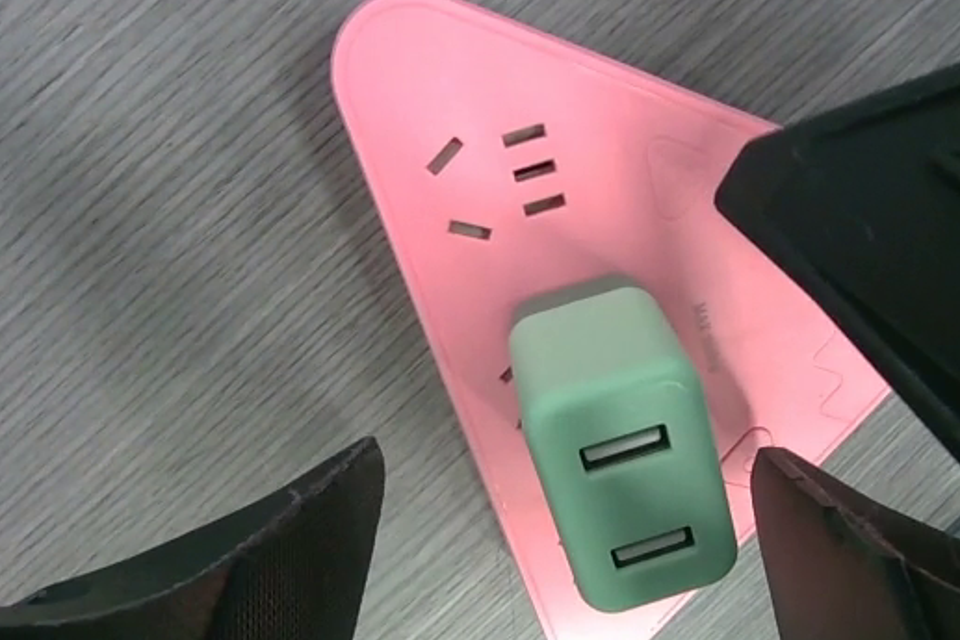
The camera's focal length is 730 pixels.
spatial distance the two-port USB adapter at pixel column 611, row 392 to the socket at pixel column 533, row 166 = 4.6 cm
